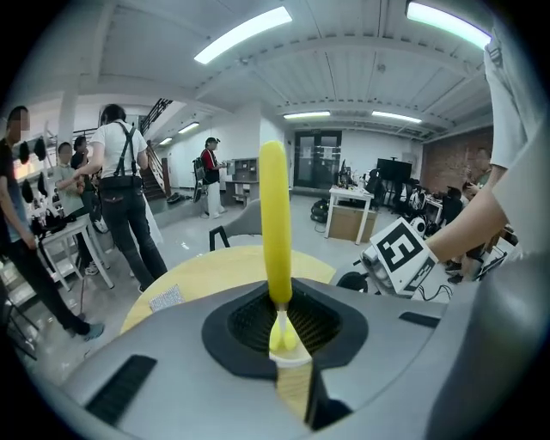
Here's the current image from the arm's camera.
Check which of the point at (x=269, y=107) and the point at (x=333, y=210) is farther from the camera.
The point at (x=269, y=107)
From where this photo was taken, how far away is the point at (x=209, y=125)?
3.36 meters
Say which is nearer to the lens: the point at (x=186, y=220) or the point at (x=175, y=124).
The point at (x=186, y=220)
